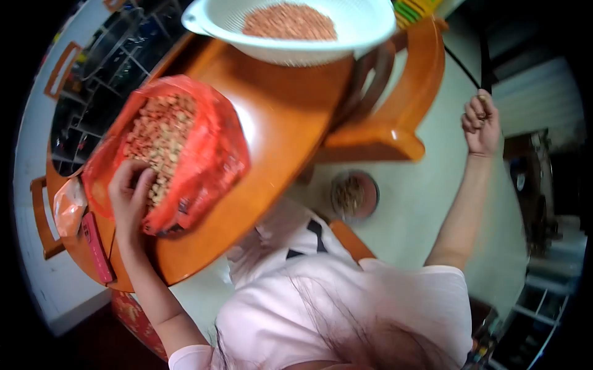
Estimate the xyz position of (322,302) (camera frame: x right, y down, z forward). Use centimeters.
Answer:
(2.4, 13.7, 19.6)

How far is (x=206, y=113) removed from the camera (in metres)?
0.197

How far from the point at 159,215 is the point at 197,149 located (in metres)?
0.112

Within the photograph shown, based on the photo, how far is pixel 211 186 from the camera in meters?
0.246

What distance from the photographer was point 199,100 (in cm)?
18.5

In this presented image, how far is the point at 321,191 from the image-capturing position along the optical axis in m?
1.247

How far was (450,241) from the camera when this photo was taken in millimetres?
260

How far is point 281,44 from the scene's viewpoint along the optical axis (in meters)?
0.183

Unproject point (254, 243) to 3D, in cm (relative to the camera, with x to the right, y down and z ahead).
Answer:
(-14.5, 16.8, 54.3)

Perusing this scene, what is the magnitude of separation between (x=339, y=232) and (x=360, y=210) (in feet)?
1.057

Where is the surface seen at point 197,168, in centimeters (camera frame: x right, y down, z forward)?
(-12.9, -2.4, 20.5)

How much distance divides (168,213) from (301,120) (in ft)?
0.770

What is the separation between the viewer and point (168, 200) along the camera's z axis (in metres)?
0.207

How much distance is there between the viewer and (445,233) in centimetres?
28.0

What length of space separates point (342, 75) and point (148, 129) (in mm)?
336

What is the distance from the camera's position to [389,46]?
0.339 metres
